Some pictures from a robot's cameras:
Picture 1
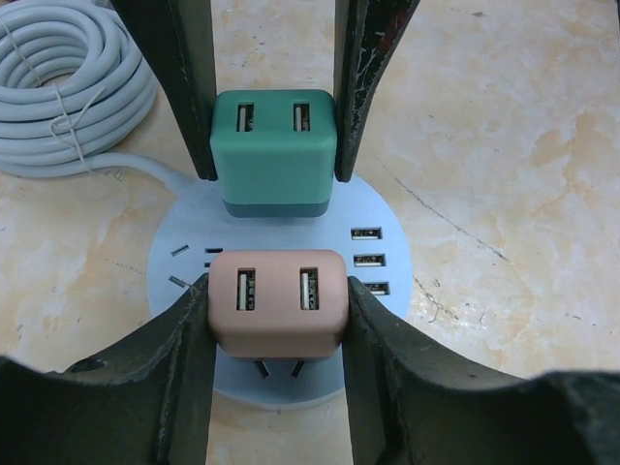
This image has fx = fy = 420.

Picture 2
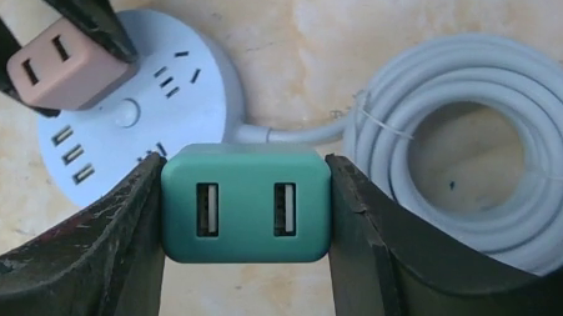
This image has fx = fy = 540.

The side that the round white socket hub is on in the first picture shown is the left.
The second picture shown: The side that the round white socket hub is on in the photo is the left.
